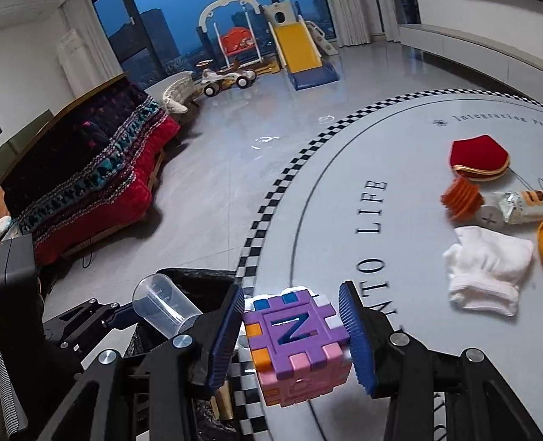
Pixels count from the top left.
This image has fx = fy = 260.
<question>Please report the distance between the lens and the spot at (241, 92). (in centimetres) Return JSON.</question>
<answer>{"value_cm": 230.9}</answer>
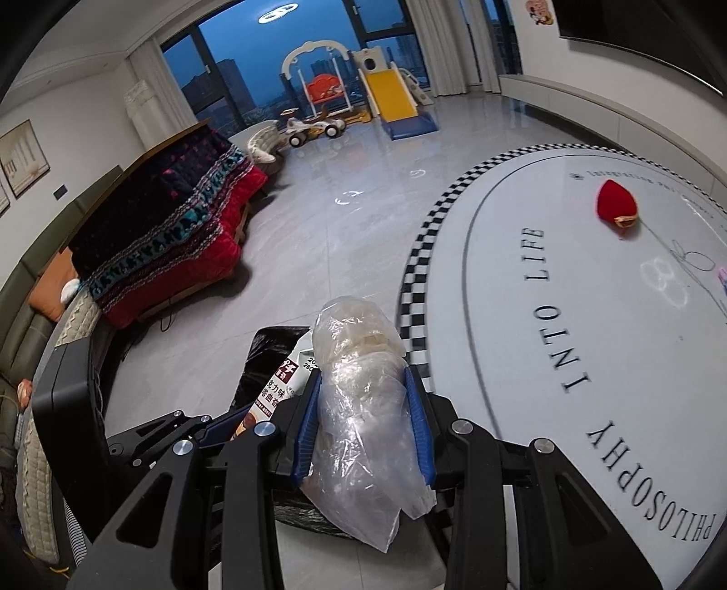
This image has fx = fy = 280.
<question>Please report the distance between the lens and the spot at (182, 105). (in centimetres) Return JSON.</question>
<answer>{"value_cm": 213.3}</answer>
